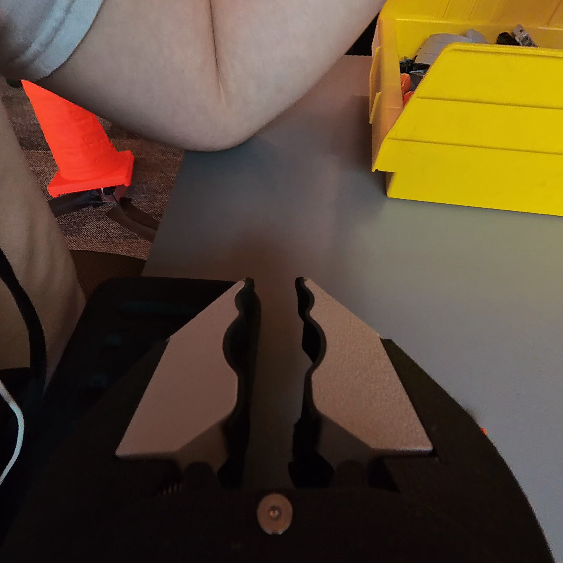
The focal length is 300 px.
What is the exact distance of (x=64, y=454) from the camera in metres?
0.060

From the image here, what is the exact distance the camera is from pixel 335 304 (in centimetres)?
11.3

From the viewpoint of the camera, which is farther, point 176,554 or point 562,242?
point 562,242

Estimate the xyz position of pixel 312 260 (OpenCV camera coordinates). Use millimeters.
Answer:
(21, -14, 207)

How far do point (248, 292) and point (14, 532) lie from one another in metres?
0.096

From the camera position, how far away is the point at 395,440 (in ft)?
0.206

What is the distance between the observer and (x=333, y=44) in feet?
0.710

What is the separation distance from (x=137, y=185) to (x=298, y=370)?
136.2cm

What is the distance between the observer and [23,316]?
13.6cm

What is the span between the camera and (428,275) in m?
0.201

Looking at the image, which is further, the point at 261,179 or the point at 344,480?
the point at 261,179

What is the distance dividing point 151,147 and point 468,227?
59.98 inches

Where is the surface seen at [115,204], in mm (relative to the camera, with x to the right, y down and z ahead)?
(-657, -297, 1208)

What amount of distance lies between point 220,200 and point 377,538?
23.0 cm

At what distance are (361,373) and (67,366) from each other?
0.469 ft

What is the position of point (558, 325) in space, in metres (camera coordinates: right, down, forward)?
(0.169, 0.028, 0.181)

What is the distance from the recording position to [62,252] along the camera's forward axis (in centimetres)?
18.4

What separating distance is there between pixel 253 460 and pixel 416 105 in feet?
0.687

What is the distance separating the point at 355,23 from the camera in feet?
0.697

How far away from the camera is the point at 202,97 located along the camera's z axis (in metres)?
0.219

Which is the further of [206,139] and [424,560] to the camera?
[206,139]
